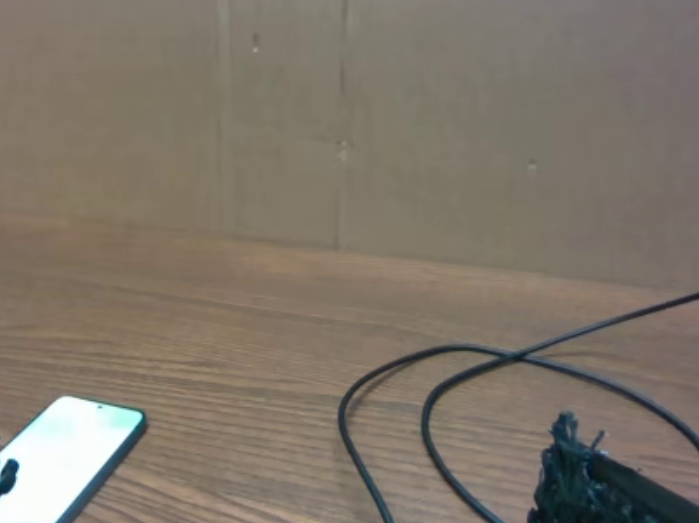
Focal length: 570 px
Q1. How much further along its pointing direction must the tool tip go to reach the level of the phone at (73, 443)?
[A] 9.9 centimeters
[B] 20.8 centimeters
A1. B

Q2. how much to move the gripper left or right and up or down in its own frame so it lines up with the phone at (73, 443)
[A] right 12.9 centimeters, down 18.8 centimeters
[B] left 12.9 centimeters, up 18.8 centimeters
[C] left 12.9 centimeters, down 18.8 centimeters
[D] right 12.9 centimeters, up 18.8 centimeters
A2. C

